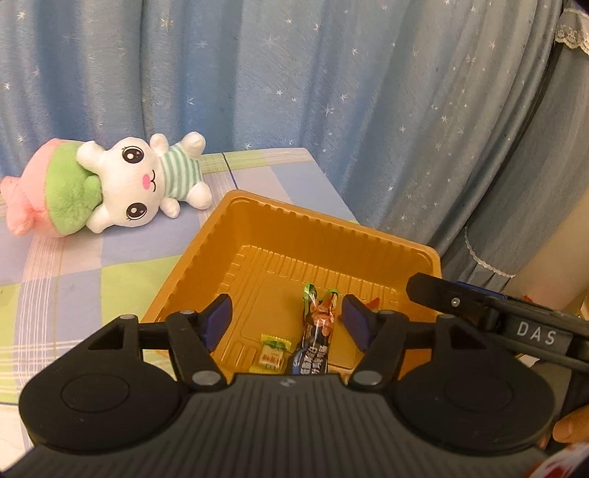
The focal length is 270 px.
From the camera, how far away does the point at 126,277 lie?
0.298 meters

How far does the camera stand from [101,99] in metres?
0.352

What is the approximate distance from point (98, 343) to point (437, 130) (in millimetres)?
1065

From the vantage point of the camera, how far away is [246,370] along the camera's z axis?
24.8cm

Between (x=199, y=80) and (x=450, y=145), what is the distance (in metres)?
0.900

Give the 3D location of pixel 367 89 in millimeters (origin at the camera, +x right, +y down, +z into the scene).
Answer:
(207, -375, 625)

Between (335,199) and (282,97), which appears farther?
(282,97)

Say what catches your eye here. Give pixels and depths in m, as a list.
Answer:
- table (74, 272): 0.284 m

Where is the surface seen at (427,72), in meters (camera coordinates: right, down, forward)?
(0.340, -0.392, 0.523)

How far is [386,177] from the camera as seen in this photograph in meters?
0.759

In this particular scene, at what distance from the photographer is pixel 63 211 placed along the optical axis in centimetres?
26.4

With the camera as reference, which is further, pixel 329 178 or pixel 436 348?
pixel 329 178

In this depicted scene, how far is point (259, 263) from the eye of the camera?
34.4cm

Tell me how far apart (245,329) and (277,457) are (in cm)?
25.5

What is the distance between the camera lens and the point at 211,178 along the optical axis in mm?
457

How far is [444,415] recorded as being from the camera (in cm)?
4.2

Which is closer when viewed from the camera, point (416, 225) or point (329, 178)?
point (329, 178)

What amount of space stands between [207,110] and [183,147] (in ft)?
0.802
